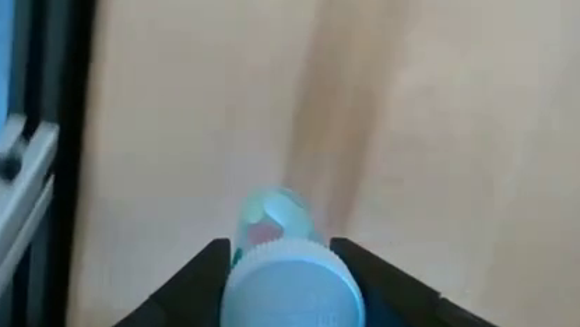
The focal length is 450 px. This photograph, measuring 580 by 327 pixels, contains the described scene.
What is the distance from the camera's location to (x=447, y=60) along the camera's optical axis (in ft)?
0.47

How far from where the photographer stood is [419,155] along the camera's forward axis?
0.490ft

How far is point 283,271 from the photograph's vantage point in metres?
0.08

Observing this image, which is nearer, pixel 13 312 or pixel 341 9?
pixel 341 9

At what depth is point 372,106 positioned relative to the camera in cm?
14.8

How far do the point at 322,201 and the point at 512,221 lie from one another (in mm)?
61

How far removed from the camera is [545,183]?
148 mm

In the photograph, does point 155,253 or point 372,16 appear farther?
point 155,253

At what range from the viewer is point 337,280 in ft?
0.26

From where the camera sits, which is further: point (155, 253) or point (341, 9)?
point (155, 253)

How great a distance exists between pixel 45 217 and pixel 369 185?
0.388 feet

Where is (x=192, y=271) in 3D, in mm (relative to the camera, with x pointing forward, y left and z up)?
(79, 18, -19)

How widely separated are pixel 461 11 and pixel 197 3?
0.08m

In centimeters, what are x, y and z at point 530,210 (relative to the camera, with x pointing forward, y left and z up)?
(15.0, -7.6, -1.5)

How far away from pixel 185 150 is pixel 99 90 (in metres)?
0.04

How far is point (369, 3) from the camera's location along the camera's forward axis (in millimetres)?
141

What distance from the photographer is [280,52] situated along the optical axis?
0.15 meters

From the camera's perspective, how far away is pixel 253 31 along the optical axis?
0.15m

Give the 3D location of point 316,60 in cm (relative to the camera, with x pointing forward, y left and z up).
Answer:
(14.6, -0.8, 3.3)

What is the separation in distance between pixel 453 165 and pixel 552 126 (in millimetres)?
30

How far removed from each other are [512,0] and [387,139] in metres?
0.05
